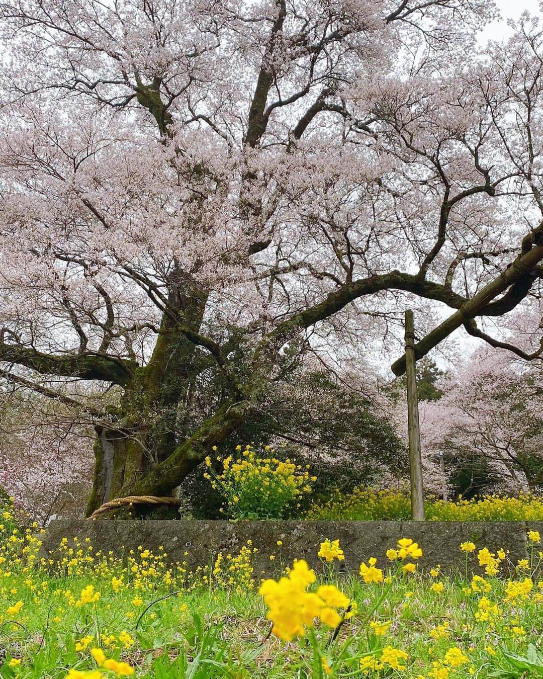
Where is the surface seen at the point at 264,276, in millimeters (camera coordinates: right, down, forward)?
(-117, -1079, 8688)

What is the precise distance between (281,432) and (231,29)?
25.8ft

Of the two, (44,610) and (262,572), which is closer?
(44,610)

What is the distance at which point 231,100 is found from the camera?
1065 cm

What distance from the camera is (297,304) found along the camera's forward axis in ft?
30.5

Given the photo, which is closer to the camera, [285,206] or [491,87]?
[491,87]

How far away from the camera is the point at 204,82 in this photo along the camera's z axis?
10430 mm

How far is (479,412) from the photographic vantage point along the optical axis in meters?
14.5

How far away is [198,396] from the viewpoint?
26.5 ft

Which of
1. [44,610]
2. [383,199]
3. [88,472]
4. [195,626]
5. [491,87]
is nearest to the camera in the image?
[195,626]

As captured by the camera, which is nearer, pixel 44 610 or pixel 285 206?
pixel 44 610

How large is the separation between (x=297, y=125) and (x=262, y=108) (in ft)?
2.51

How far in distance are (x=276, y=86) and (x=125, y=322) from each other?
17.7 feet

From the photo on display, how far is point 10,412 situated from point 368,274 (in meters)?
6.18

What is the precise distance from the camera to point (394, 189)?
332 inches

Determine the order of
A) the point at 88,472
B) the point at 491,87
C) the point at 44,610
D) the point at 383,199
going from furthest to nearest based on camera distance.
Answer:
the point at 88,472
the point at 383,199
the point at 491,87
the point at 44,610

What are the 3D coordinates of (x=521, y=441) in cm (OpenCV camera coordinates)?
(688, 282, 1389)

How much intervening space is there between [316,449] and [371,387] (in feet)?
6.21

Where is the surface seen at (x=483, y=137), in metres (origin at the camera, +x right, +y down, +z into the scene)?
(2.74, -2.60, 6.50)

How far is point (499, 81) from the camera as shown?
6.59 m

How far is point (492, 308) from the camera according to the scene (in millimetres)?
6598

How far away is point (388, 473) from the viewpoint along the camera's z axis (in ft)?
28.2

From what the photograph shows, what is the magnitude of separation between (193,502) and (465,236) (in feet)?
21.3
